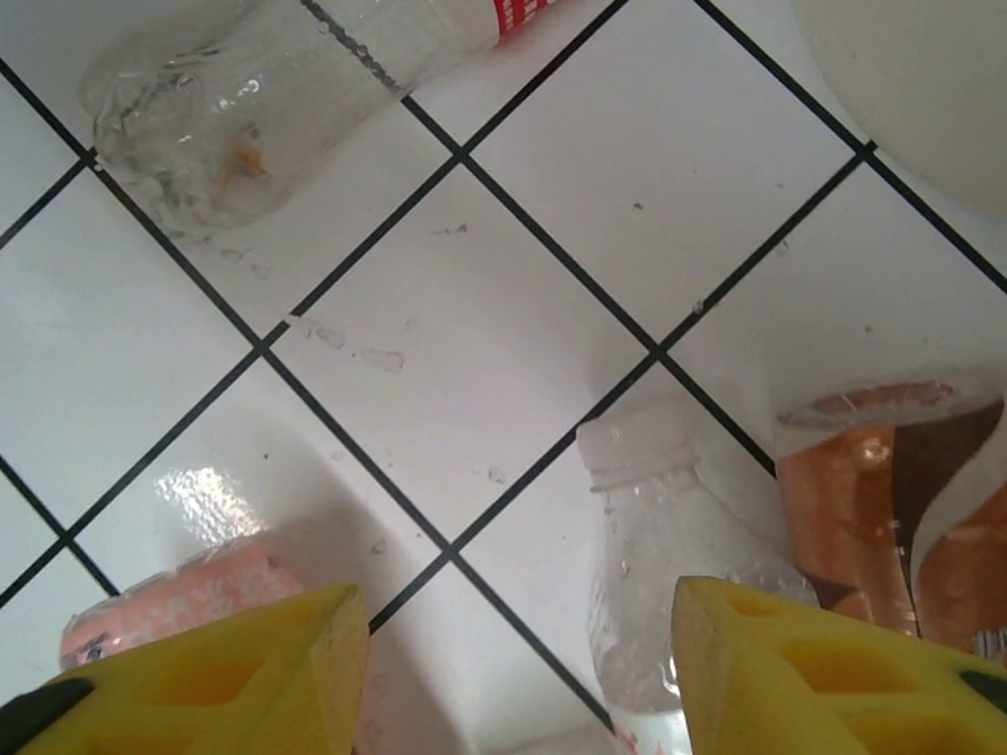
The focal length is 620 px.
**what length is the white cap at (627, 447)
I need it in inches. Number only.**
1.5

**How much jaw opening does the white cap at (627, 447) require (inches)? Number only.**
0.9

